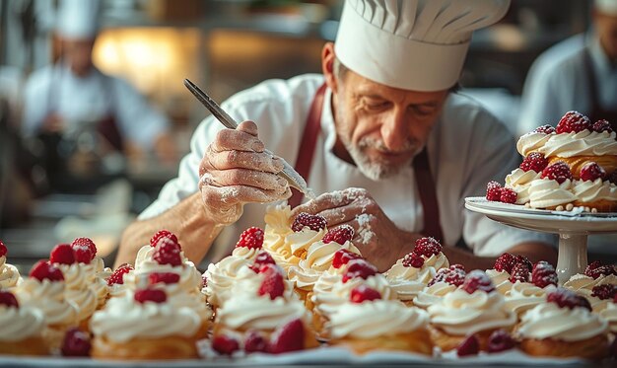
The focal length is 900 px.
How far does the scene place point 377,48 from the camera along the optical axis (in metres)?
3.04

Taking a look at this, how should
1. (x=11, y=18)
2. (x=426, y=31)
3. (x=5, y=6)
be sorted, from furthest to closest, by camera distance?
(x=11, y=18)
(x=5, y=6)
(x=426, y=31)

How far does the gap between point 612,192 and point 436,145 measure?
3.65 feet

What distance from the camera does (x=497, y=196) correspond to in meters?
2.49

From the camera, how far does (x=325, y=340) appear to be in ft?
6.72

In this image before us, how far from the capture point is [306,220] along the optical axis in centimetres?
258

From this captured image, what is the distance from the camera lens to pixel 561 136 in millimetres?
2469

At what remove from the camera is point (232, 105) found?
3328 mm

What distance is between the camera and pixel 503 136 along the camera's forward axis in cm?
345

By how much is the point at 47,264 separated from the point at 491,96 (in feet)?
17.1

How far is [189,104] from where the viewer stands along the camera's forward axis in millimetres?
7340

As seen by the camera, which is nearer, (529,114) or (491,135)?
(491,135)

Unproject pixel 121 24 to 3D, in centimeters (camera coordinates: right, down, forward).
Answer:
(-144, -123, 696)

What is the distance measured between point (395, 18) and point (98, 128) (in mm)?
4208

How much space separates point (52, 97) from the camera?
680 cm

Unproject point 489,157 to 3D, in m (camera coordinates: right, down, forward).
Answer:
(0.68, -0.10, 3.39)

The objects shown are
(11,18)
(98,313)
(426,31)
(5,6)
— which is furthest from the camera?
(11,18)

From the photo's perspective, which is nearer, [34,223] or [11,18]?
[34,223]

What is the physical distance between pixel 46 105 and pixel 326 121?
3.99 meters

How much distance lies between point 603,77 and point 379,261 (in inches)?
131

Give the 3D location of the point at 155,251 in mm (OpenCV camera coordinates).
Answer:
(-359, 157, 2109)

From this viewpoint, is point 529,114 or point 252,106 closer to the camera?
point 252,106

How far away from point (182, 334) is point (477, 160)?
1.84 metres
